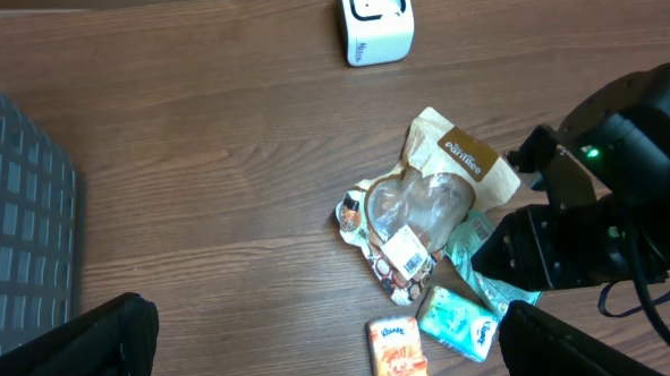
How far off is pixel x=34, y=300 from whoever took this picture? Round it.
about 0.31 m
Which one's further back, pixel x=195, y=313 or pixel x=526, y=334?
pixel x=195, y=313
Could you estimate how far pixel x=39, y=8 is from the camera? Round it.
about 0.54 m
